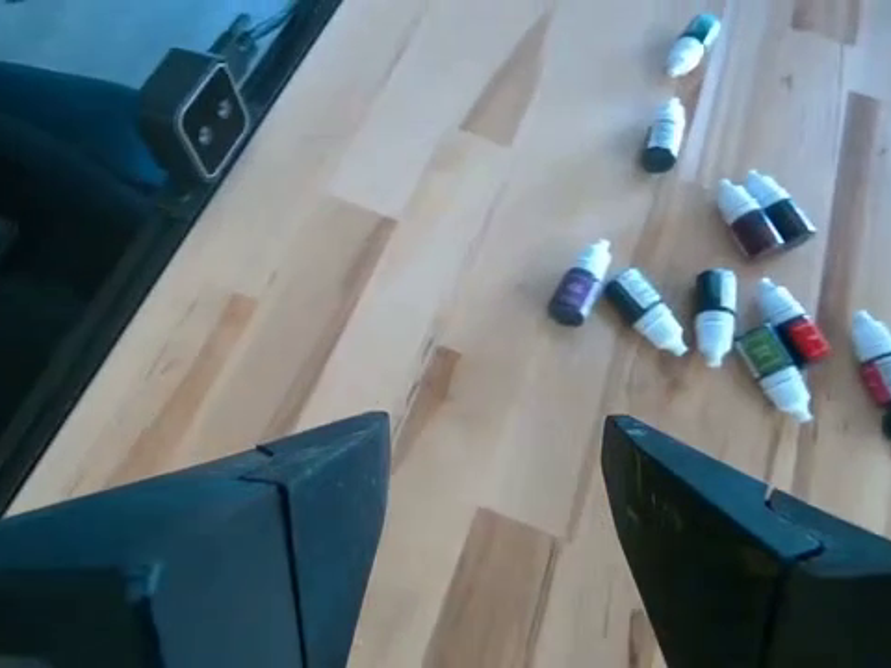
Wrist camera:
Question: I'm aiming for the bottle at (632,294): left or right from here?
Answer: right

Question: How much does the wrist need to advance for the fingertips to be even with the bottle at (632,294)?
Answer: 182 mm

Question: I need to know whether the white cap at (780,307) is less than 500 mm from the hand's fingertips. (yes/no)
Answer: yes

